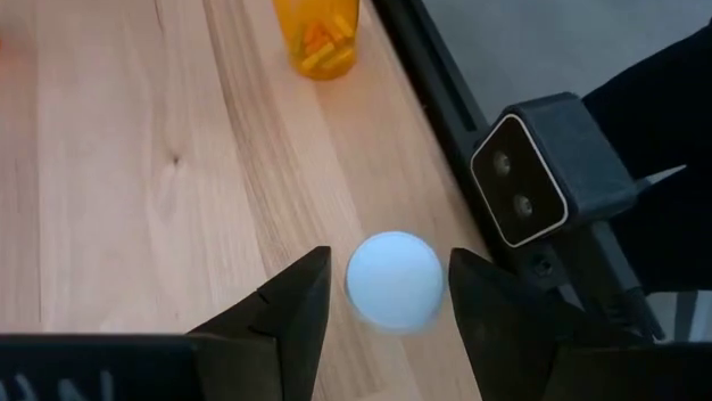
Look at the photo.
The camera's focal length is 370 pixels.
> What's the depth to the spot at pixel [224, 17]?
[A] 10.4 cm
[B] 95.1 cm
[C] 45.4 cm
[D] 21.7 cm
D
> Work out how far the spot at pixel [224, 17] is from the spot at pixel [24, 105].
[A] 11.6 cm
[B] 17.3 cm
A
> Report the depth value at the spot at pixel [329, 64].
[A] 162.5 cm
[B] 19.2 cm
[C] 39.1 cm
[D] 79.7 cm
B
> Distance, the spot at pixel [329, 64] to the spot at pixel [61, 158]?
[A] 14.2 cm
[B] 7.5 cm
A
